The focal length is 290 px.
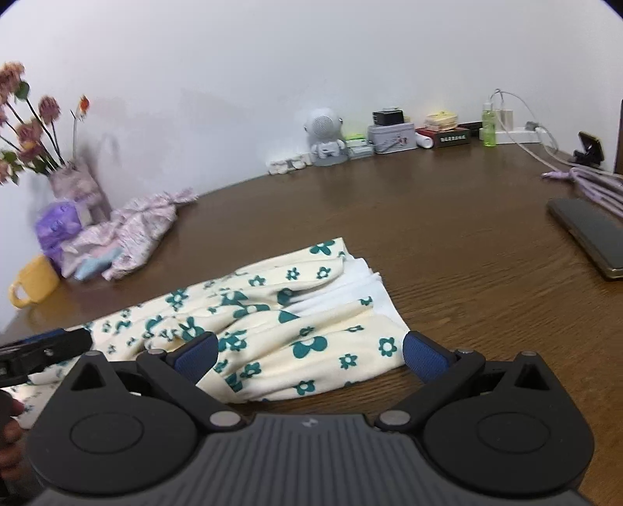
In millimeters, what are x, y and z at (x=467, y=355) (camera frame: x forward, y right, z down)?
(84, 52, 31)

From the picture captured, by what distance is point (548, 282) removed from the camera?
0.194 meters

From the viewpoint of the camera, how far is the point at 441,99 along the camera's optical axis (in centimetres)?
62.5

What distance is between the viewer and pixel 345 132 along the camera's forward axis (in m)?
0.668

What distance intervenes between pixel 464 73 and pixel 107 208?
1086 mm

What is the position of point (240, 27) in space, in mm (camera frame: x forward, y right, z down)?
(502, -169, -558)

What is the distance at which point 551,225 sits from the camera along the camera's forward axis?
0.257m

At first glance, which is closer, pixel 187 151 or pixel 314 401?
pixel 314 401

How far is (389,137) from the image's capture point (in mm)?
609

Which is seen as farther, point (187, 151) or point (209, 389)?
point (187, 151)

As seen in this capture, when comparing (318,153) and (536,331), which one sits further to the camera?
(318,153)

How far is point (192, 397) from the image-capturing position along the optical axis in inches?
2.48

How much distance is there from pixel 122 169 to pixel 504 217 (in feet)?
2.838

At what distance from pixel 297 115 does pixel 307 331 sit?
600mm

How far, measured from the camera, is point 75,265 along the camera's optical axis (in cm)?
50.4

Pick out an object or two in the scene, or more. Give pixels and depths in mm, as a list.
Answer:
- tin (391, 138): 609 mm

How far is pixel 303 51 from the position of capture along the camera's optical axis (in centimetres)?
55.2

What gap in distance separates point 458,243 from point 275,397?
0.232 meters
